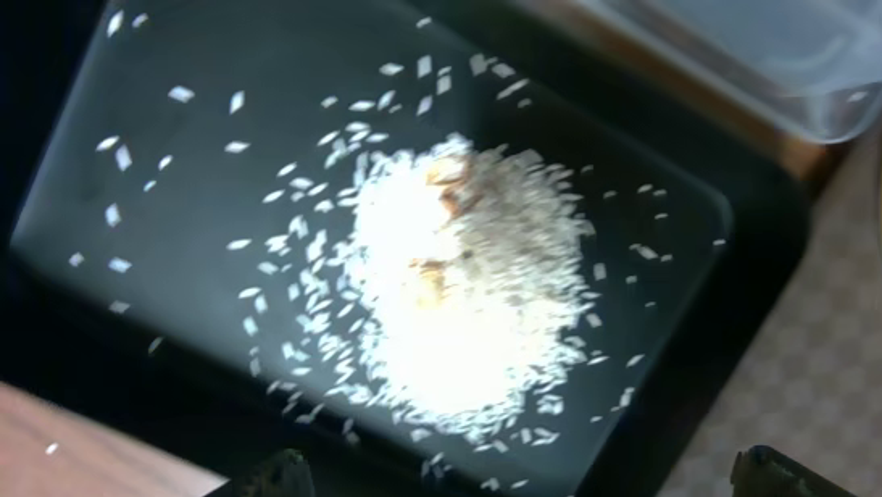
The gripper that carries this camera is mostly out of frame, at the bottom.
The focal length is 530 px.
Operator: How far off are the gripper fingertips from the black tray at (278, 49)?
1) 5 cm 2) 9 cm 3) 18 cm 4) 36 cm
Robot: 3
